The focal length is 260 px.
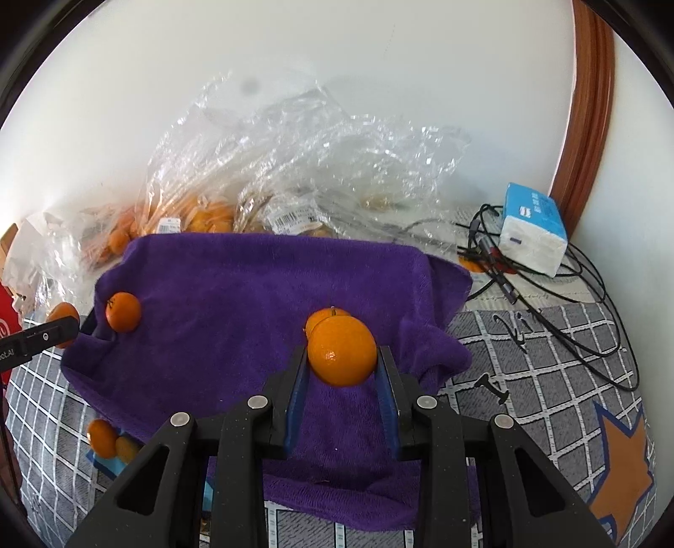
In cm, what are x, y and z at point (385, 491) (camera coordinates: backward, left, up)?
(-10.4, -2.3, -10.7)

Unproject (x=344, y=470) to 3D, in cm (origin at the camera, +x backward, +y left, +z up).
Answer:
(-13.3, -0.2, -11.4)

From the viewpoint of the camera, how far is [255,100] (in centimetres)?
26.5

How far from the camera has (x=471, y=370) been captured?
17.7 cm

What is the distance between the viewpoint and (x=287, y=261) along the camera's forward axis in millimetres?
247

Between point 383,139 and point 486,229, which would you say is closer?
point 383,139

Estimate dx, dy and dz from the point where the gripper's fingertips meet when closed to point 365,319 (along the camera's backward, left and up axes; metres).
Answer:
(-0.082, -0.018, 0.010)

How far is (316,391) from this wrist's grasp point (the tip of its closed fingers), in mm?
58

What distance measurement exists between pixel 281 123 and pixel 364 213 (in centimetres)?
15.8

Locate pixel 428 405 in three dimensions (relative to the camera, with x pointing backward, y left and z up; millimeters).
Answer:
(-75, -28, -38)

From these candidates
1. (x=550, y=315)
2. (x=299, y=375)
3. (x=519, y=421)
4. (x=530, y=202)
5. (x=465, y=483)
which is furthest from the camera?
(x=530, y=202)

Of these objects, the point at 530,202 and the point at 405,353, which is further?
the point at 530,202

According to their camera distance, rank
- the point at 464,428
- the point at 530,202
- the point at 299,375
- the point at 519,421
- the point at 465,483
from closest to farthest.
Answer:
the point at 465,483 < the point at 464,428 < the point at 299,375 < the point at 519,421 < the point at 530,202

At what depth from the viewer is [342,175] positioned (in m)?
0.28

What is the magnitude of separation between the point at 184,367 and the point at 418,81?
416 mm

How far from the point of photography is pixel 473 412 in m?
0.15

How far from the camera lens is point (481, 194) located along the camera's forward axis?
0.36 meters

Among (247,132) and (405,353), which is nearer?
(405,353)

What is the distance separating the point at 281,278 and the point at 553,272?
1.042 ft

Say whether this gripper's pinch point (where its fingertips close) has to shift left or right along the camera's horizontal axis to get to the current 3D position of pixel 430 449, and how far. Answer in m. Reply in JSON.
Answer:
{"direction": "right", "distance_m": 0.023}

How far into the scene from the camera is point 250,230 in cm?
26.2

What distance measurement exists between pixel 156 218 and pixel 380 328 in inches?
13.12

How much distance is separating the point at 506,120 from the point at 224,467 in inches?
18.37

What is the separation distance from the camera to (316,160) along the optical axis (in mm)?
276

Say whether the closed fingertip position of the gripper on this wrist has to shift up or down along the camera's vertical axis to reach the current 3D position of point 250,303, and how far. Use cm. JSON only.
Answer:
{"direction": "up", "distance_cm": 2.1}

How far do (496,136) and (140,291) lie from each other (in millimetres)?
526

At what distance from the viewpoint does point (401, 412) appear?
7.3 cm
